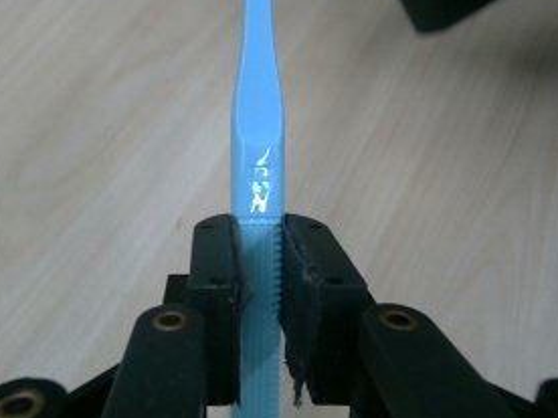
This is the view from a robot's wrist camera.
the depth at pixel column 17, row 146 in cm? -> The depth is 19.2 cm.
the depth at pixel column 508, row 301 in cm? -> The depth is 19.7 cm.
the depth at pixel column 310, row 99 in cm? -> The depth is 22.3 cm.
